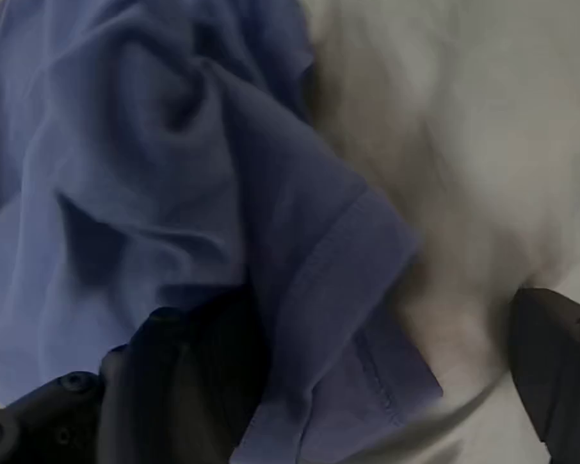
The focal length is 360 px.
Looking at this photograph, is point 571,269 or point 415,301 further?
point 415,301

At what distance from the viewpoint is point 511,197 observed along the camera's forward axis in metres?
0.08

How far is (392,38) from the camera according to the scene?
0.300 ft

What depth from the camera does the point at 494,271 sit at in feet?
0.29

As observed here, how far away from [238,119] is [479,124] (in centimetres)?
7.1

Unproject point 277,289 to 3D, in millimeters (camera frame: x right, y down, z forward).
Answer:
(-4, 17, 109)

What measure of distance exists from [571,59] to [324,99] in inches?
2.98

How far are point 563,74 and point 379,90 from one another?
0.05 metres

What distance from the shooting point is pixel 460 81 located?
8.4 cm

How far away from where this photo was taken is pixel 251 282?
11.3 cm

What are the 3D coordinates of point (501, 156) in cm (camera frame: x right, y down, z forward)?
(5.4, -1.8, 8.2)

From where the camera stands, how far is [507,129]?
8.0 cm

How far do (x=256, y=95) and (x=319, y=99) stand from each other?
0.067ft

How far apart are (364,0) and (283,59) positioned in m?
0.03

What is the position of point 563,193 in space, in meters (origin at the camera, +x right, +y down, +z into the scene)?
(0.069, -0.007, 0.075)

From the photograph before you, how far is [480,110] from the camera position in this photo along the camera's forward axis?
83 millimetres

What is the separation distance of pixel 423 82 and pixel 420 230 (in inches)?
1.63

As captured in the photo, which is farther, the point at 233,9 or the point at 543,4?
the point at 233,9

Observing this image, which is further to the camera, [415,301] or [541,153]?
[415,301]

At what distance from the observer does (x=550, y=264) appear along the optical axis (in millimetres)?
79

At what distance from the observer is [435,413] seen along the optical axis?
0.357ft
